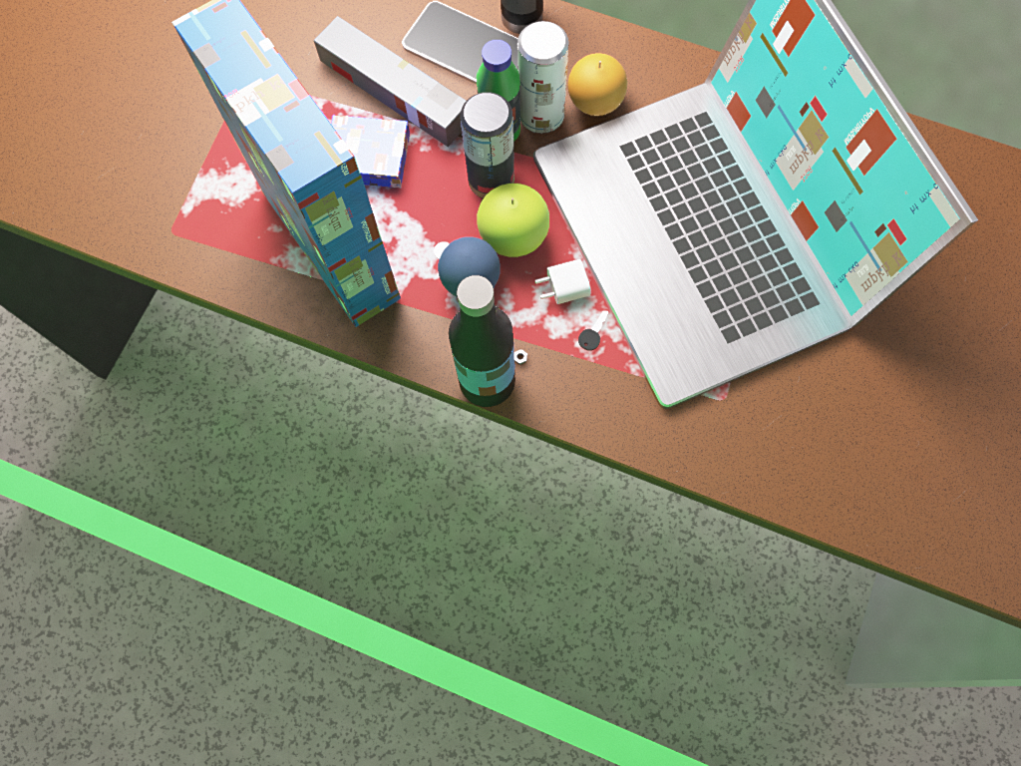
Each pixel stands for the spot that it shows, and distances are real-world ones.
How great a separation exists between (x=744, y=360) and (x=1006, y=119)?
741 millimetres

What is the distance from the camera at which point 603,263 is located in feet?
3.367

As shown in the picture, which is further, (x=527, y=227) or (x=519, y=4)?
(x=519, y=4)

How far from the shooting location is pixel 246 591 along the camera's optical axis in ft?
1.961

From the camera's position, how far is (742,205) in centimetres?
104.4

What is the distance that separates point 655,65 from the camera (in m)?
1.119

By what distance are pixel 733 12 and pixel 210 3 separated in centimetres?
88.7

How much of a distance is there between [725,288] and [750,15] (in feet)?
0.938

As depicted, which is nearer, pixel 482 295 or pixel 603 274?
pixel 482 295

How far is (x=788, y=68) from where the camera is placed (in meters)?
0.961

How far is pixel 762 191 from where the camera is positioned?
41.36 inches

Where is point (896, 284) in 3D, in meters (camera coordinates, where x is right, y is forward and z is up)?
(0.377, 0.918, 0.096)

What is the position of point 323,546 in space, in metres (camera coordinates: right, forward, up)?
(-0.359, 1.807, -0.313)

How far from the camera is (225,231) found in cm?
106.1

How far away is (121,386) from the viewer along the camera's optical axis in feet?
6.287

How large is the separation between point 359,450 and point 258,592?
127.5 cm

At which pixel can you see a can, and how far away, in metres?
[488,142], 0.951 metres
